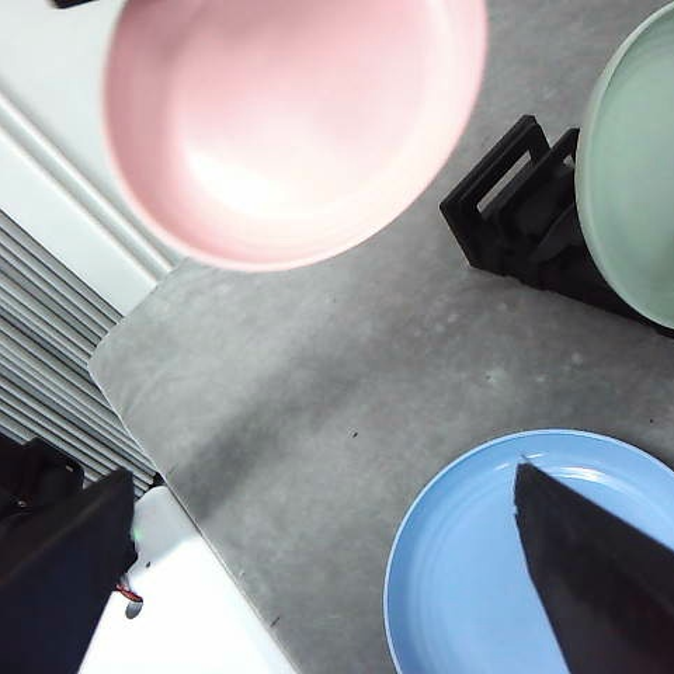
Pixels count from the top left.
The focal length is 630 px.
best vertical move in the frame to get away from the green plate at (670, 146): down
between the pink plate at (277, 127) and the blue plate at (464, 614), the one farther from the fingertips is the blue plate.
The blue plate at (464, 614), compared to the green plate at (670, 146), appears on the left side in the image.
